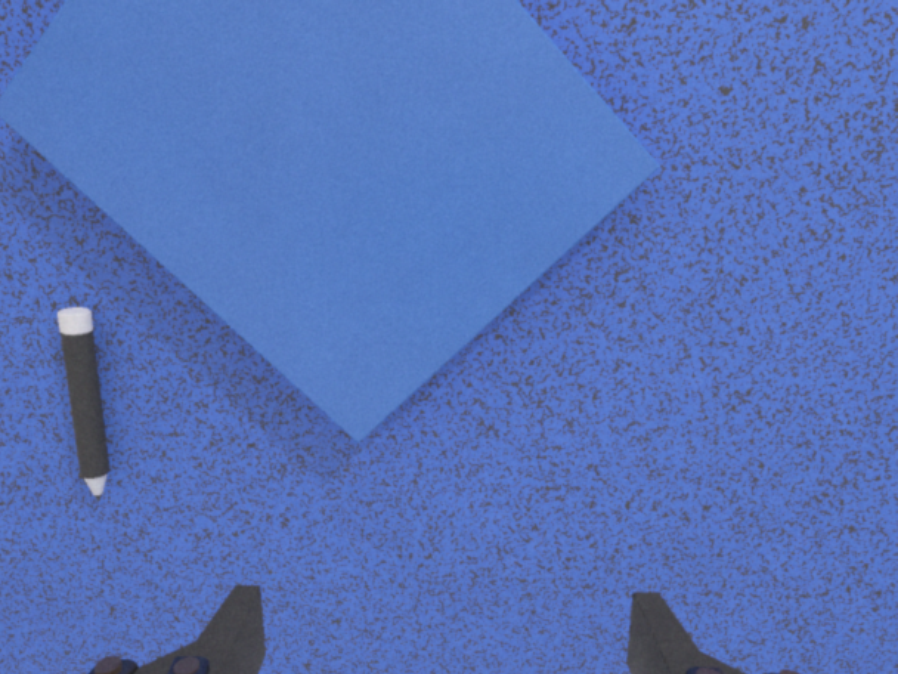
### gap between jaw tips and the marker at 84,396? Use metres.
0.262

### how far is the box at 331,169 in front of gripper along the direction its pointing
Use metres.
0.157

### What's the straight-line gap from fingertip to the point at 628,179? Use metres.
0.201

### Move the end effector until it points at the box at 331,169 — how far in each direction, sideways and vertical? Use metres. Use signs: + is left and down.
[+0.051, -0.110]

